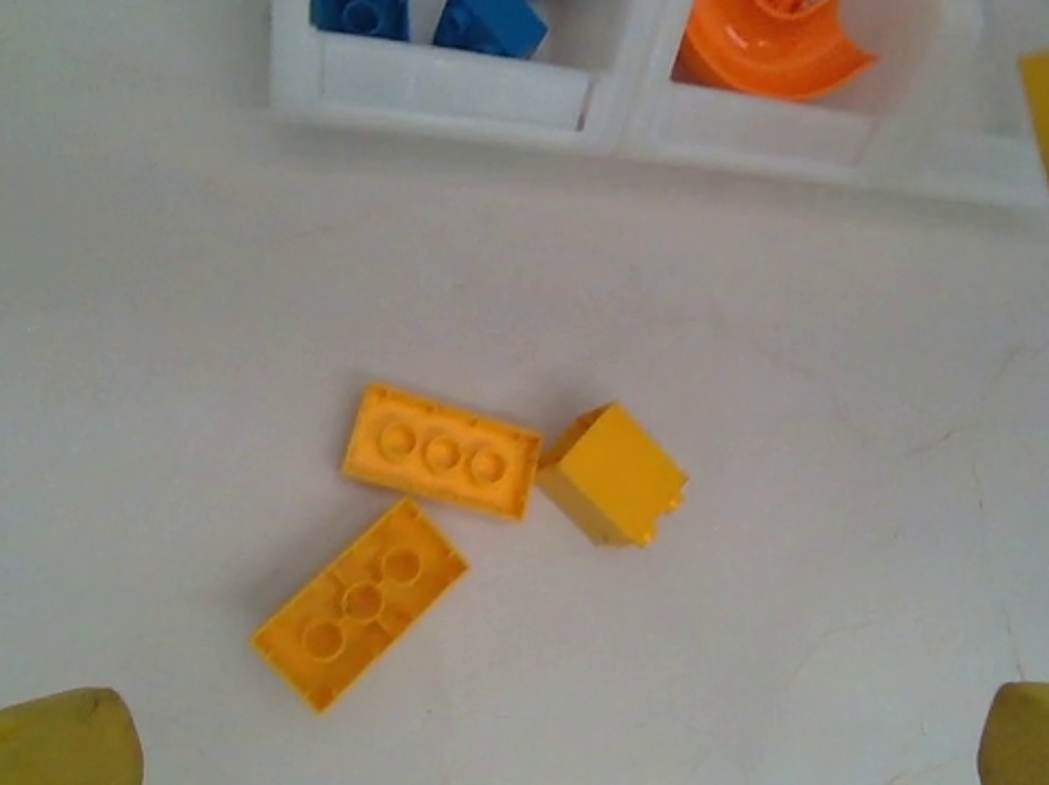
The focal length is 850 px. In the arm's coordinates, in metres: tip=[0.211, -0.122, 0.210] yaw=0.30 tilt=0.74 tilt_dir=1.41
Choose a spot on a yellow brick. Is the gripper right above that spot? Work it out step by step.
Yellow brick: at (359, 605)
Where the gripper would land: (343, 646)
Error right in the image ≈ 0.005 m
Error up in the image ≈ 0.011 m
Image right, in the arm's axes = (cos(yaw), sin(yaw)) = (cos(0.30), sin(0.30)) = (0.955, 0.296)
Image up, in the arm's axes = (-sin(yaw), cos(yaw)) = (-0.296, 0.955)
Move = error right × image right + error up × image up = 0.005 × (0.955, 0.296) + 0.011 × (-0.296, 0.955) = (0.002, 0.012) m
Goal = tip + move = (0.211, -0.122) + (0.002, 0.012) = (0.213, -0.110) m
Length of the move = √(0.002² + 0.012²) = 0.012 m
Lined up (within 0.02 m)? 0.012 < 0.02, so yes
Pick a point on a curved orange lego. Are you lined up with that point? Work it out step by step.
Curved orange lego: at (745, 48)
Where the gripper would land: (343, 646)
Error right in the image ≈ 0.139 m
Error up in the image ≈ 0.215 m
Image right, in the arm's axes = (cos(yaw), sin(yaw)) = (cos(0.30), sin(0.30)) = (0.955, 0.296)
Image up, in the arm's axes = (-sin(yaw), cos(yaw)) = (-0.296, 0.955)
Move = error right × image right + error up × image up = 0.139 × (0.955, 0.296) + 0.215 × (-0.296, 0.955) = (0.069, 0.246) m
Goal = tip + move = (0.211, -0.122) + (0.069, 0.246) = (0.280, 0.124) m
Length of the move = √(0.069² + 0.246²) = 0.255 m
Lined up (within 0.02 m)? 0.255 ≥ 0.02, so no
